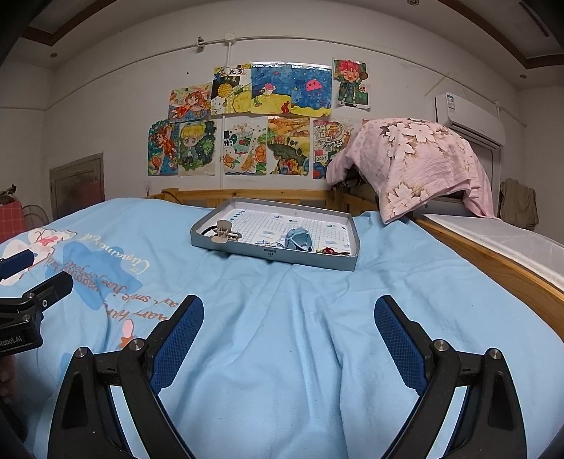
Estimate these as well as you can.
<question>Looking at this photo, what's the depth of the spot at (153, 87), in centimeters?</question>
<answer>114.7 cm.</answer>
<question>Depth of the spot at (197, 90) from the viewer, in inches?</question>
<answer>46.3 in.</answer>
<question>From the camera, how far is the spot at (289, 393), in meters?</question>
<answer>0.157 m.</answer>
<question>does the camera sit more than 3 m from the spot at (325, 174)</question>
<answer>No.</answer>
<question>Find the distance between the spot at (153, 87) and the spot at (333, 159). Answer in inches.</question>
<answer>52.9 in.</answer>
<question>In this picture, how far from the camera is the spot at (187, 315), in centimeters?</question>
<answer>9.0 cm.</answer>
